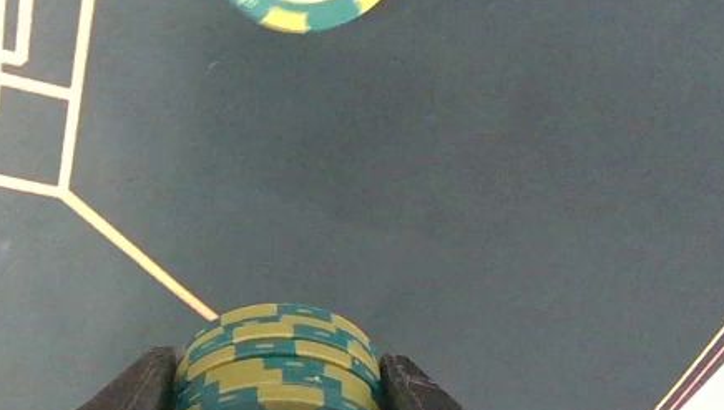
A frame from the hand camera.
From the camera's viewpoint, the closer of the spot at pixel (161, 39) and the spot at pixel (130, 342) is the spot at pixel (161, 39).
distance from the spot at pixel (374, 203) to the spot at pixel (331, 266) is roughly 23 millimeters
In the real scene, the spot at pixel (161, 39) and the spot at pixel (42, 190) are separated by 52 millimeters, point to point.
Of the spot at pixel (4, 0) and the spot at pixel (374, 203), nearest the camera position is the spot at pixel (4, 0).
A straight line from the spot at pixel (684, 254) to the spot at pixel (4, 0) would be 199 millimeters long.
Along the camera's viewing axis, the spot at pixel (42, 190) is 181 millimeters out.
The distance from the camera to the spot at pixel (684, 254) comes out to 227 millimeters.
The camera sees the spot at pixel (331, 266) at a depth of 209 millimeters.
